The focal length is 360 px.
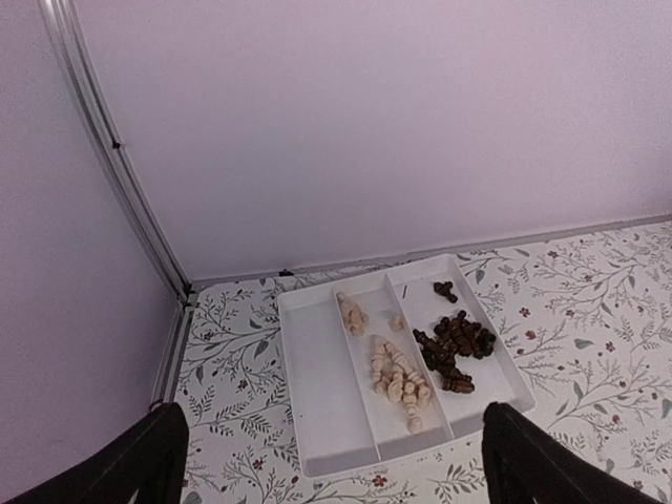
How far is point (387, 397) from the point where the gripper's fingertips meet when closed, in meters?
0.341

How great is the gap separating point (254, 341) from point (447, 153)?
1.269 feet

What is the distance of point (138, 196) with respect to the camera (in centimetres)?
49.2

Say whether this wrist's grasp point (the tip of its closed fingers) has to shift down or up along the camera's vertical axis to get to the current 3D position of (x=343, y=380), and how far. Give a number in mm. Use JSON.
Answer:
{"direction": "down", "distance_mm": 116}

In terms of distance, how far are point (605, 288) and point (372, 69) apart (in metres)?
0.483

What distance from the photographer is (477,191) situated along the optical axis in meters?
0.528

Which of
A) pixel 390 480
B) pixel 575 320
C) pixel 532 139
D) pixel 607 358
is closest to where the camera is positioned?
pixel 390 480

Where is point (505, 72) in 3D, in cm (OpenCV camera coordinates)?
(23.2, -23.4, 40.5)

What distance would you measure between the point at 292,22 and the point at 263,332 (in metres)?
0.416

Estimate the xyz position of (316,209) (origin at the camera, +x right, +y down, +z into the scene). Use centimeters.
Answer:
(-2.5, -5.6, 53.9)

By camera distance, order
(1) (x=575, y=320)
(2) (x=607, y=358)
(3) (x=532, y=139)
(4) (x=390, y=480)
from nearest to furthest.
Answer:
(4) (x=390, y=480)
(2) (x=607, y=358)
(1) (x=575, y=320)
(3) (x=532, y=139)

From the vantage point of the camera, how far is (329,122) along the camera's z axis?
1.475 feet

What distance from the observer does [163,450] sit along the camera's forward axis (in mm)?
79

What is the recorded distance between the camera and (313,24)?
0.366 metres

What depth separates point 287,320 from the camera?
0.512 meters

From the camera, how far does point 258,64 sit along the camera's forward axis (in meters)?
0.393

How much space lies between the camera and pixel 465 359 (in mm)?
422

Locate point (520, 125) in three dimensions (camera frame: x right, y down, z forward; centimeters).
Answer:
(27.4, -17.7, 45.5)

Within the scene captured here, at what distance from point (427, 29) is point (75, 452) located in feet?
2.134

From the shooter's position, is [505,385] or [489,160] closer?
[505,385]

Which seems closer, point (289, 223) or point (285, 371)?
point (285, 371)

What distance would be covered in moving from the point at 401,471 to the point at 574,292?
14.65 inches

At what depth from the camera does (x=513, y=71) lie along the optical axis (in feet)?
1.324

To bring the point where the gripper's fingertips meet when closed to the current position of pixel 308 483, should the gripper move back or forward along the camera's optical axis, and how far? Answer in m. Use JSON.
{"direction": "forward", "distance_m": 0.240}

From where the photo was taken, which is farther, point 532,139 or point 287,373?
point 532,139

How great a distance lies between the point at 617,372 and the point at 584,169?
1.110 ft

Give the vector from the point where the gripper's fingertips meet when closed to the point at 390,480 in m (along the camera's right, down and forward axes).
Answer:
(0.061, 0.198, 0.231)
